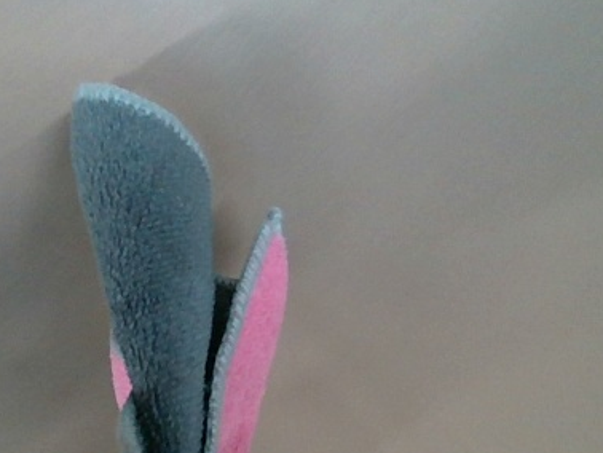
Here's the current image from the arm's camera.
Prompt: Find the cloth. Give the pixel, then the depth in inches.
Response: (177,321), 6in

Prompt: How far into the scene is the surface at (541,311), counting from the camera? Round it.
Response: approx. 11in

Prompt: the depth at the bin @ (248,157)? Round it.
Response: I can't tell, because I don't see any bin.

